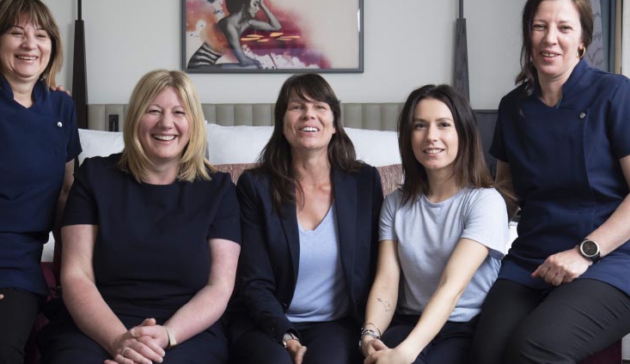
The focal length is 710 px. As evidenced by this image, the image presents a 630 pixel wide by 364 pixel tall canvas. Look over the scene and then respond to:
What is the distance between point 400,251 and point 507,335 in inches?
13.9

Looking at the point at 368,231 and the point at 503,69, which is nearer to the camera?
the point at 368,231

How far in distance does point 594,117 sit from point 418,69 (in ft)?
7.69

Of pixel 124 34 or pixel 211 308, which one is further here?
pixel 124 34

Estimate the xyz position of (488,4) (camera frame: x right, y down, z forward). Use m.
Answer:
(1.03, -1.06, 4.29)

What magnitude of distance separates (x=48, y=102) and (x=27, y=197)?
0.28 metres

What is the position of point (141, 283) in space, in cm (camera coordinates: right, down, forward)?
(-45, 27, 184)

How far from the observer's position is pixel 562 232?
1968mm

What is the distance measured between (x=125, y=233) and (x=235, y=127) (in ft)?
5.59

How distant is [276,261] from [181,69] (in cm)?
247

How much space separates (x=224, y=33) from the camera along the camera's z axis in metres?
4.16

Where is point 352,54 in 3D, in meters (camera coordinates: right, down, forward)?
(0.22, -0.76, 4.22)

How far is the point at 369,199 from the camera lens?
2.07 metres

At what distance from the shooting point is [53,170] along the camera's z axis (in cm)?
188

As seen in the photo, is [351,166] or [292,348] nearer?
[292,348]

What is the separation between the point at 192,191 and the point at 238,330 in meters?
0.40

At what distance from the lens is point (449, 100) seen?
1.98 metres

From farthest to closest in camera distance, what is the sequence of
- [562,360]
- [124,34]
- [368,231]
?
[124,34]
[368,231]
[562,360]

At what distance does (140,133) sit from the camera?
1.91 m

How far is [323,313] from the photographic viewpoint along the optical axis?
197cm

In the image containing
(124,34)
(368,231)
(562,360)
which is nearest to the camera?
(562,360)

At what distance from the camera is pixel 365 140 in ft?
11.1

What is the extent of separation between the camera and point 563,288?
1870 mm
